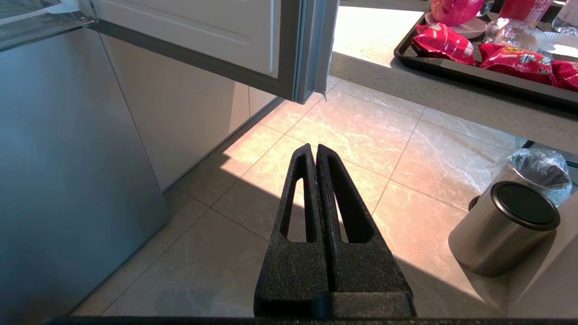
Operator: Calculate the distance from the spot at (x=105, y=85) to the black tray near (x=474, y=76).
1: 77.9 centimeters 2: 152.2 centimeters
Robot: 1
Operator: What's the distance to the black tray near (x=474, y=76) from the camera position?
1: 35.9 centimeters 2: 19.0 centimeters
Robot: 1
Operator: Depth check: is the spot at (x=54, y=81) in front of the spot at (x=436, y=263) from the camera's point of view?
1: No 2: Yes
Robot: 2
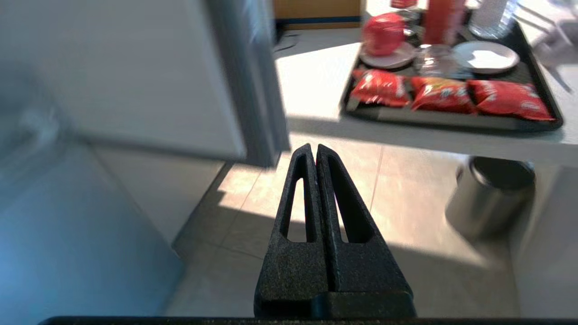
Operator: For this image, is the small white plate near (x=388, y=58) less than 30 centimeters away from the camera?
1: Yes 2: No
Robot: 2
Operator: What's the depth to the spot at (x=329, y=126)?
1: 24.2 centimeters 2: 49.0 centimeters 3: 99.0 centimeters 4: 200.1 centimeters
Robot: 2
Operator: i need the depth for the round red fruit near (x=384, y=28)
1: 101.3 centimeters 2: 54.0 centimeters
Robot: 2
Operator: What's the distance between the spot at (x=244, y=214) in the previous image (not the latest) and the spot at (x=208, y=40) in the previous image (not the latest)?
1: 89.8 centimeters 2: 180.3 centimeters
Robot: 1
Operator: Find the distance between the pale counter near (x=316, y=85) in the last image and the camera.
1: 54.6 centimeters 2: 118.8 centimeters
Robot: 1
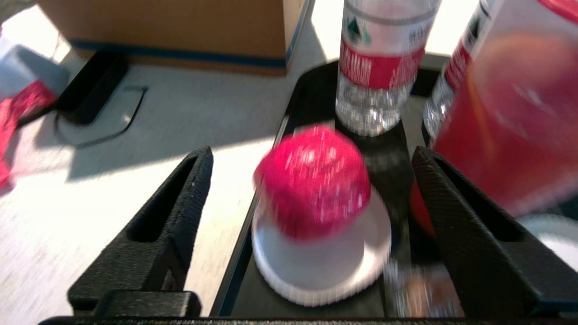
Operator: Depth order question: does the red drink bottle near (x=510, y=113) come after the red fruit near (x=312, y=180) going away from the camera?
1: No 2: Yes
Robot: 1
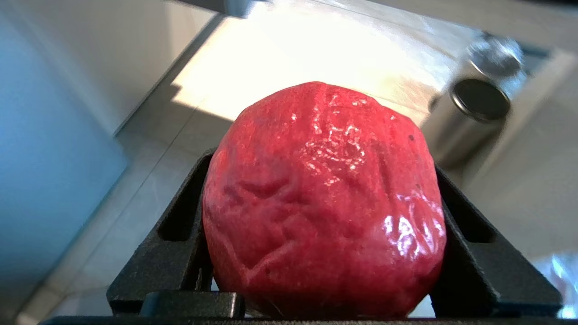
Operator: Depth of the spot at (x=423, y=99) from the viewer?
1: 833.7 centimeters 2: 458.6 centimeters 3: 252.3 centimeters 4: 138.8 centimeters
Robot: 4
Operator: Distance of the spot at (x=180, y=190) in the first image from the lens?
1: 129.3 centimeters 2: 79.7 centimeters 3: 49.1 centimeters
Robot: 1
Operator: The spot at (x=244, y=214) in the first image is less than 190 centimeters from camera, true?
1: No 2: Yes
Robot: 2
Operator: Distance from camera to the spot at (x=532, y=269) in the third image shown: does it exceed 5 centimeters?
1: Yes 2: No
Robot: 1
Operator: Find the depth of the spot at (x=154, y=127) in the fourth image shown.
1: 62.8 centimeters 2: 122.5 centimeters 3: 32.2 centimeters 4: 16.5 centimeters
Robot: 2
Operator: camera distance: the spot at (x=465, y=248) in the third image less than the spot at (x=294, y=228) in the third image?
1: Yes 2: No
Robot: 1
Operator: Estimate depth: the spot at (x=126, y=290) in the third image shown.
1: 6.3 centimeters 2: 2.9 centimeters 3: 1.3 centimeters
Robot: 1
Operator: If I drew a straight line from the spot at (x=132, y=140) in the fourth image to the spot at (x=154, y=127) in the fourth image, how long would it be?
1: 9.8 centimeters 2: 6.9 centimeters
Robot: 1
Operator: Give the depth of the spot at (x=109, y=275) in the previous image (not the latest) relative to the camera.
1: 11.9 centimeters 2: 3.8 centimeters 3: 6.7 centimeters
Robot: 3
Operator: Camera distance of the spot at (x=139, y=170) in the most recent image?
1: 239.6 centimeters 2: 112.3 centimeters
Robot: 2
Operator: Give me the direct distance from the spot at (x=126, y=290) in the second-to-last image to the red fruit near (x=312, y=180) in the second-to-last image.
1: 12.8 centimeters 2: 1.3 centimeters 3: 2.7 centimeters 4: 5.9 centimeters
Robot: 1
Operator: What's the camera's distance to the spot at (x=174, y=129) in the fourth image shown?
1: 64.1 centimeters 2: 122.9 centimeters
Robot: 2
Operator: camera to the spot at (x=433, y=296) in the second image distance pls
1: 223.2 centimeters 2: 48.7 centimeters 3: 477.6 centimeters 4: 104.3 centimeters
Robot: 4
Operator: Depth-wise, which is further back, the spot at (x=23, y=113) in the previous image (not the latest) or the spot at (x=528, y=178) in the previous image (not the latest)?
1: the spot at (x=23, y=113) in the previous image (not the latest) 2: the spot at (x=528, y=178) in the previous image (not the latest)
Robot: 1
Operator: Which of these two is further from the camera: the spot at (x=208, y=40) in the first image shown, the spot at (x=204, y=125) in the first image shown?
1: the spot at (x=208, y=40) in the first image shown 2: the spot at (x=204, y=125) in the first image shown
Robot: 2
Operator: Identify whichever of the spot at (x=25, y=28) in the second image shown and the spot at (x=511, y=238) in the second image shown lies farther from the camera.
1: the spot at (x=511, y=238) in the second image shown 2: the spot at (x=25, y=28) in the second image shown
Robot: 1
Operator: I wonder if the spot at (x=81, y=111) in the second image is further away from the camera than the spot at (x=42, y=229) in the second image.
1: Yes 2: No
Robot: 2
